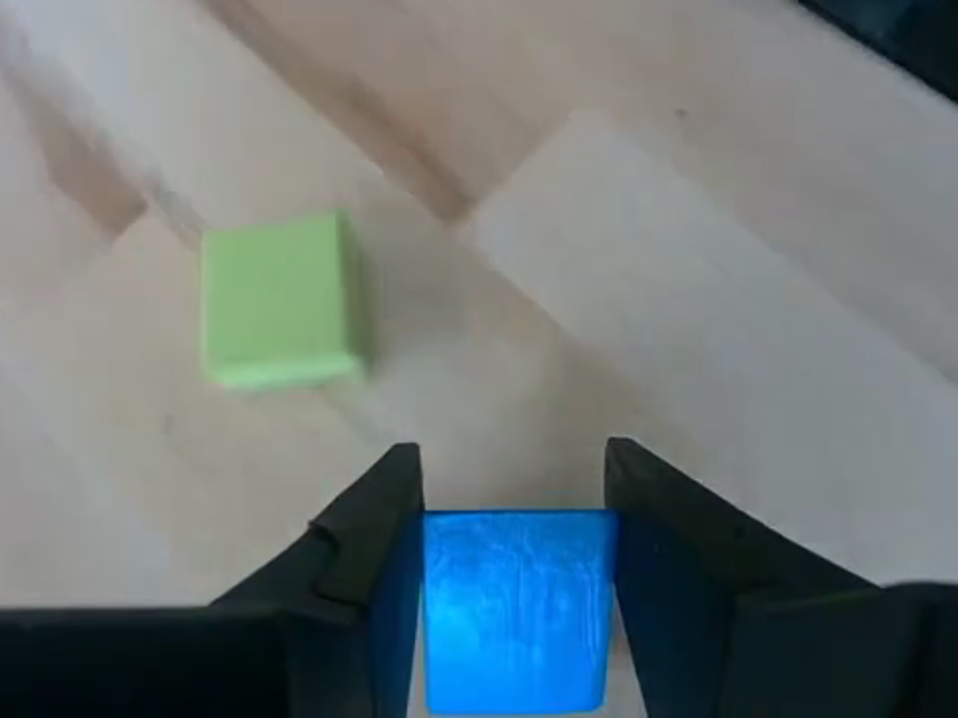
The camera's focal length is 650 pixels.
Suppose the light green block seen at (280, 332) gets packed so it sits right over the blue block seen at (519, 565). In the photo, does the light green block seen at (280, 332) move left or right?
right
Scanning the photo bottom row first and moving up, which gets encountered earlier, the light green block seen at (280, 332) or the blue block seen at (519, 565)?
the blue block
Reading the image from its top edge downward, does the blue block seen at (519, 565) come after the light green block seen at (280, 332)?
yes
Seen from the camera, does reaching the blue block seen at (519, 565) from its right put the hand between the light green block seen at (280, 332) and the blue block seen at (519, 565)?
no
